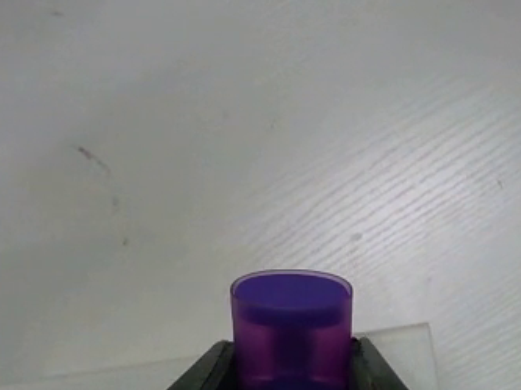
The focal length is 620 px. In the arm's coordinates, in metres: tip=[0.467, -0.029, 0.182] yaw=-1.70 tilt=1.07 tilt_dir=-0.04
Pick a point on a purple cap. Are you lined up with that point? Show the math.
Purple cap: pixel (291, 317)
Where the gripper would land if it went straight down: (295, 353)
Gap right in the picture ≈ 0.003 m
Gap up in the picture ≈ 0.006 m
Picture right, in the arm's axes = (cos(yaw), sin(yaw)) = (cos(-1.70), sin(-1.70)) = (-0.129, -0.992)
Picture up, in the arm's axes = (-sin(yaw), cos(yaw)) = (0.992, -0.129)
Move = gap right × picture right + gap up × picture up = 0.003 × (-0.129, -0.992) + 0.006 × (0.992, -0.129) = (0.006, -0.004) m
Goal = tip + move = (0.467, -0.029) + (0.006, -0.004) = (0.473, -0.033) m
Length of the move = √(0.006² + (-0.004)²) = 0.007 m
Lined up (within 0.02 m)? 0.007 < 0.02, so yes
